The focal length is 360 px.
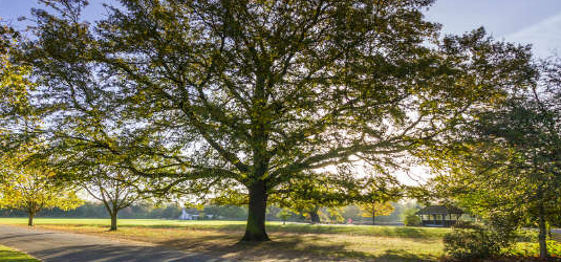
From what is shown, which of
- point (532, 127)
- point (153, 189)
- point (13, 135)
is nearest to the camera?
point (532, 127)

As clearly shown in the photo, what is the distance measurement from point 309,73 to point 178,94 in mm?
5829

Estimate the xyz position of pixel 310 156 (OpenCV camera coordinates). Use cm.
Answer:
(143, 127, 1754)

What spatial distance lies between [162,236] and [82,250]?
32.7 ft

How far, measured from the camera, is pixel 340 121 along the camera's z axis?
51.7ft

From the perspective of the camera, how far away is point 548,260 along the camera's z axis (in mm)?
13851

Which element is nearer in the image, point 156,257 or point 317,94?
point 156,257

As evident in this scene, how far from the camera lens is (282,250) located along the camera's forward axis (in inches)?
611

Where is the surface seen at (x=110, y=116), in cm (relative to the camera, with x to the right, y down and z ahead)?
(-748, -62, 1518)

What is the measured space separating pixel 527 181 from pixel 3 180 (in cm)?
2019

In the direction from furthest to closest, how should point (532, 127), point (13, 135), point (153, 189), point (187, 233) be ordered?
point (187, 233), point (153, 189), point (13, 135), point (532, 127)

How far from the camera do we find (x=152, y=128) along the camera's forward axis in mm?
15673

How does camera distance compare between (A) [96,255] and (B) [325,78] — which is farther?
(B) [325,78]

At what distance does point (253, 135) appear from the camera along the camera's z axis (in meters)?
15.3

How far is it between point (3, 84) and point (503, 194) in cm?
2019

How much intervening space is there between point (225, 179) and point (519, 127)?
11616 millimetres

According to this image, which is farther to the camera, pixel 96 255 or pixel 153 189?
pixel 153 189

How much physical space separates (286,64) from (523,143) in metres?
9.11

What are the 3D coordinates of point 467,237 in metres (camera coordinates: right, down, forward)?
(6.97, 4.03, 13.89)

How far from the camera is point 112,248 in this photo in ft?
49.9

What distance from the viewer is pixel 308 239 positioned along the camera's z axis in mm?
22785

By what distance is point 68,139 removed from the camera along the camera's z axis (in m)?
15.0

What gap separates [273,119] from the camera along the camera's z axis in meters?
15.2
